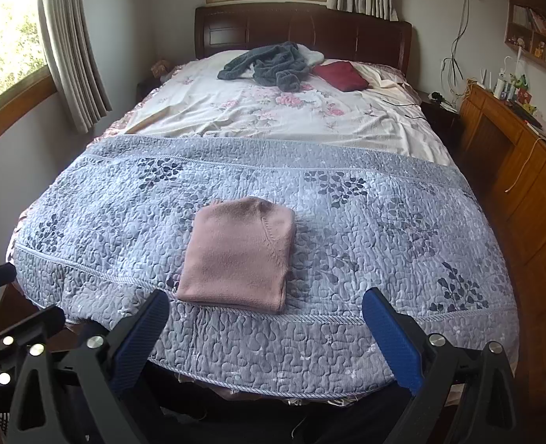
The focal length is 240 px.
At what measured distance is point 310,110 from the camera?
105.6cm

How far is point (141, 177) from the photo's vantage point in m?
0.714

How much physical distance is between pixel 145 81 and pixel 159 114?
117.8 cm

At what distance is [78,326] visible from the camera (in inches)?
15.55

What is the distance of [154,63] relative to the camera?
5.749 ft

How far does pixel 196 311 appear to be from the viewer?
0.456 meters

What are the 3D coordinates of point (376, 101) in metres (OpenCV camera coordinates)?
(0.602, -0.689, 1.168)

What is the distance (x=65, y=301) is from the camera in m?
0.412

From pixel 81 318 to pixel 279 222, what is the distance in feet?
1.724

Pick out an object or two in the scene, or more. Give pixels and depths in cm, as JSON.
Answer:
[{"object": "crumpled dark grey garment", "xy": [269, 61], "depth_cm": 128.9}, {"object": "pink knit garment", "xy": [238, 254], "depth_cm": 48.6}, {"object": "grey-blue quilt", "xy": [375, 228], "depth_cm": 57.6}]

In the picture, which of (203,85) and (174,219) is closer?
(174,219)

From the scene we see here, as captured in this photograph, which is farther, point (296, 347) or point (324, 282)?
point (324, 282)

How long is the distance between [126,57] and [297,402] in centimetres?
235.5

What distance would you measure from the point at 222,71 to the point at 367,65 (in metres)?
1.069

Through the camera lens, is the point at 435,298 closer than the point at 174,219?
Yes

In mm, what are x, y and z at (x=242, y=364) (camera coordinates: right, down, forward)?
(-55, 267, 391)

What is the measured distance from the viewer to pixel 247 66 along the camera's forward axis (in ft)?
4.248

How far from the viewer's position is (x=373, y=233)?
56.9 cm
